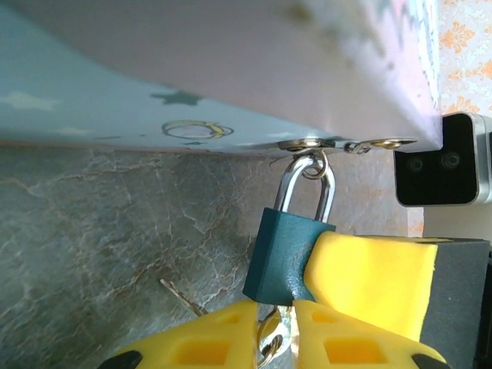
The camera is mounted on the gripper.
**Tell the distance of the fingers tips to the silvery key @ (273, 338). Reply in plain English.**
From the end effector fingertips to the silvery key @ (273, 338) it is 0.4 inches.

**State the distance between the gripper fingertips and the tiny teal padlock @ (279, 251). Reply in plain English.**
The gap from the gripper tips to the tiny teal padlock @ (279, 251) is around 0.8 inches.

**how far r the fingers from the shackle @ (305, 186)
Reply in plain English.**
The distance separating the shackle @ (305, 186) from the fingertips is 4.5 inches.

